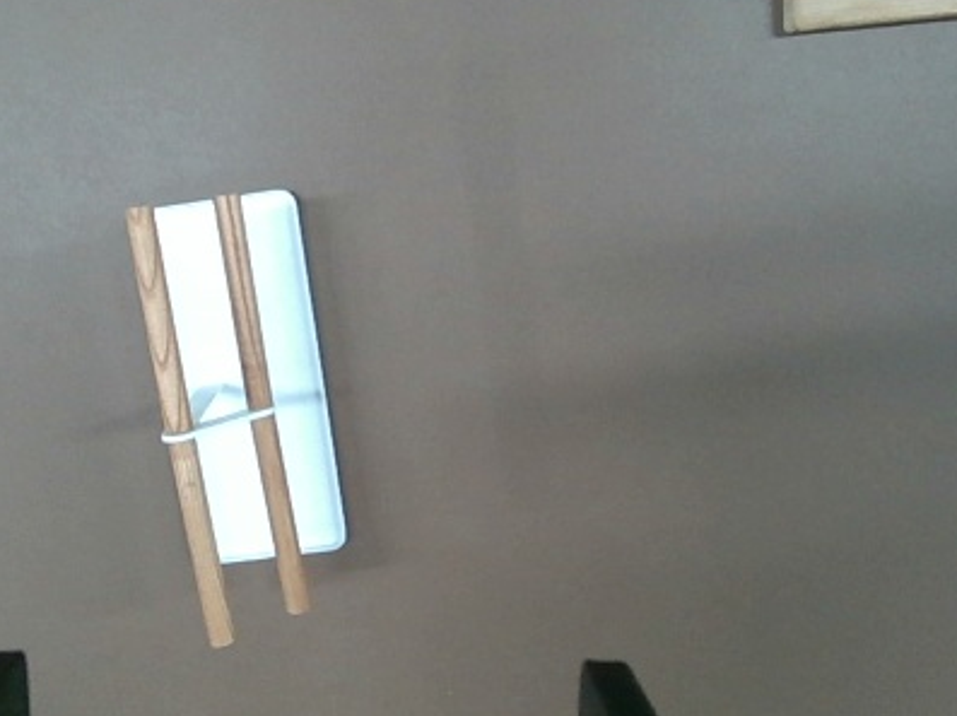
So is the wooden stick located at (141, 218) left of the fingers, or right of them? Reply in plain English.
In the photo, the wooden stick located at (141, 218) is found to the left of the gripper.

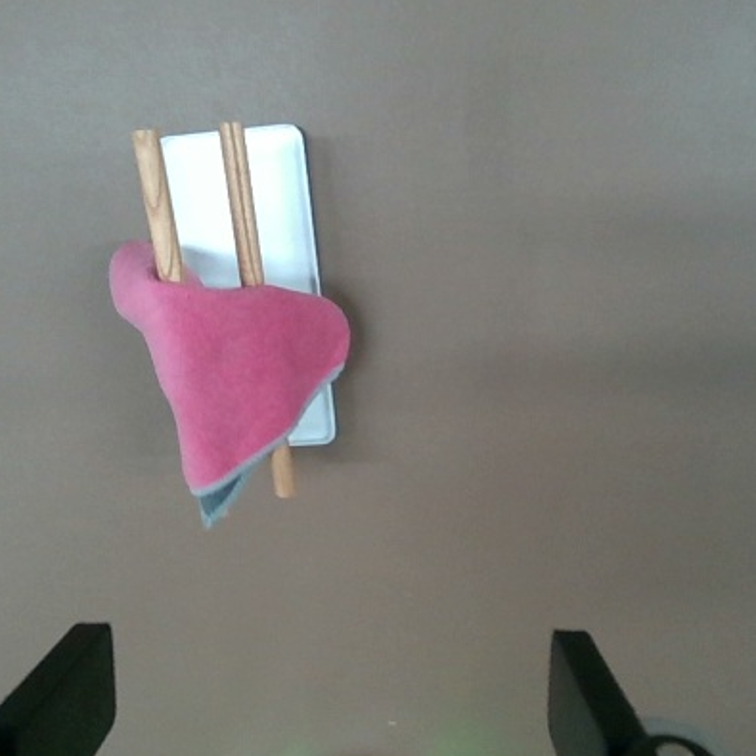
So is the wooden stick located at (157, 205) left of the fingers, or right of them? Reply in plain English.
In the photo, the wooden stick located at (157, 205) is found to the left of the gripper.

